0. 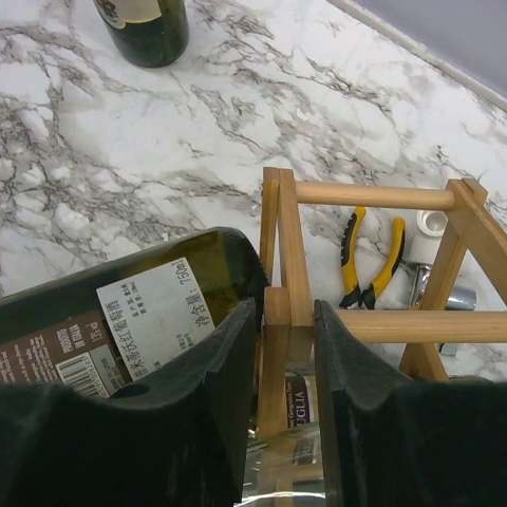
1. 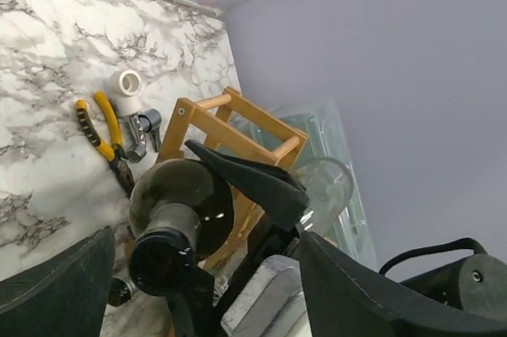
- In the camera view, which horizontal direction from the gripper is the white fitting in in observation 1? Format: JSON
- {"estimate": "left"}
